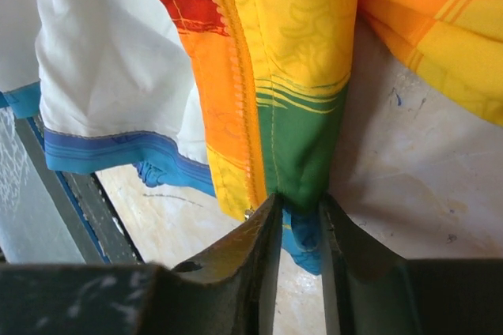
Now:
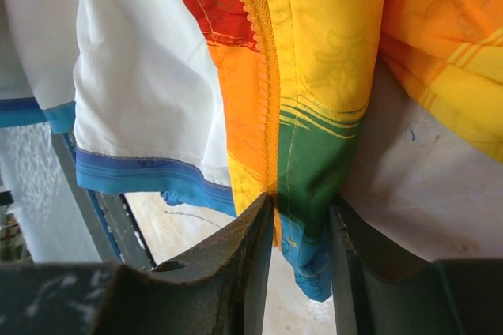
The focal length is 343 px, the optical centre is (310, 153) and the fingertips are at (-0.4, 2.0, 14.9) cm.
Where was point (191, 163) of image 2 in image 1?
[167, 136]
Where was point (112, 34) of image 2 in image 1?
[78, 1]
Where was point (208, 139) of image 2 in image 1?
[184, 114]
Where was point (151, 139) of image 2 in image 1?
[124, 116]
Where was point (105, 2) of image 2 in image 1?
out of view
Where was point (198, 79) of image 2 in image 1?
[172, 50]
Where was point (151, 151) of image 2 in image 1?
[125, 127]
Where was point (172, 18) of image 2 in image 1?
out of view
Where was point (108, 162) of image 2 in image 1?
[80, 143]
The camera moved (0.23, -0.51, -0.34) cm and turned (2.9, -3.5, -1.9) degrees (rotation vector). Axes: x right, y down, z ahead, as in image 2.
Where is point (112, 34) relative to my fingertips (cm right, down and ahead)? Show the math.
Match in image 1: (78, 1)
Lens distortion: small
With the camera's turn undone = (78, 1) rotated by (-2.9, 3.5, 1.9) degrees = (116, 20)
Shift in y = 20 − 34 = -14 px
Pixels from centre = 20 − 153 = -133 px
Depth = (focal length × move down − pixels from centre × move ahead) / shift = (343 × (-0.51) − (-133) × (-0.34)) / (-14) = (-174.93 − 45.22) / (-14) = -220.15 / (-14) = 15.7 cm
Right of the camera = (x − centre x) × depth / focal length = (112 − 310) × 15.7 / 343 = -9.1 cm
Down from the camera = (y − centre y) × depth / focal length = (34 − 153) × 15.7 / 343 = -5.4 cm
Offset = (right, down, depth) − fingertips = (-9.1, -5.4, 15.7) − (-0.4, 2.0, 14.9) = (-8.7, -7.4, 0.8) cm
If I closed now, would that point be between the fingertips? no
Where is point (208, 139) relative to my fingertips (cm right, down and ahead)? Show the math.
Match in image 1: (184, 114)
Lens distortion: small
With the camera's turn undone = (184, 114) rotated by (-2.9, 3.5, 1.9) degrees = (209, 128)
Shift in y = 128 − 139 = -11 px
Pixels from centre = 128 − 153 = -25 px
Depth = (focal length × move down − pixels from centre × move ahead) / shift = (343 × (-0.51) − (-25) × (-0.34)) / (-11) = (-174.93 − 8.5) / (-11) = -183.43 / (-11) = 16.7 cm
Right of the camera = (x − centre x) × depth / focal length = (208 − 310) × 16.7 / 343 = -5.0 cm
Down from the camera = (y − centre y) × depth / focal length = (139 − 153) × 16.7 / 343 = -0.7 cm
Offset = (right, down, depth) − fingertips = (-5.0, -0.7, 16.7) − (-0.4, 2.0, 14.9) = (-4.6, -2.7, 1.8) cm
If I closed now, would that point be between the fingertips? no
